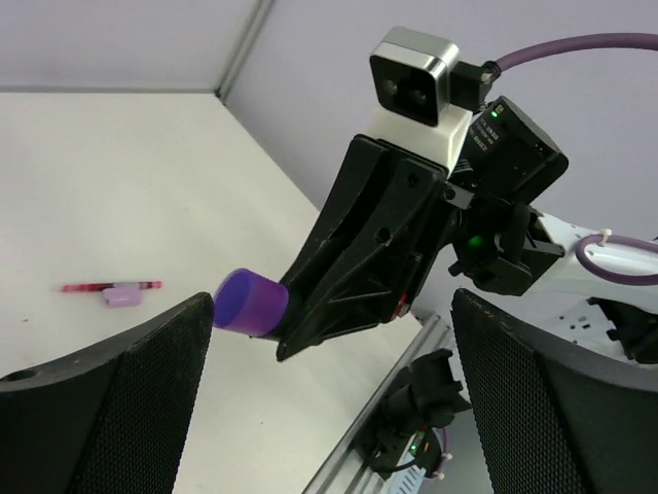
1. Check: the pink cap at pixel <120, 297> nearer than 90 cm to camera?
yes
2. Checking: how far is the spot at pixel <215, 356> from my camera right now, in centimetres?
about 52.7 cm
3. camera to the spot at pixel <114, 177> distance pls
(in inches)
about 24.1 in
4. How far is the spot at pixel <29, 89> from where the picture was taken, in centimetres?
about 62.6 cm
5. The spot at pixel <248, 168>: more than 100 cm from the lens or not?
no
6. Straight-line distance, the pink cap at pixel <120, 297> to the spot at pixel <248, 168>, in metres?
about 0.415 m
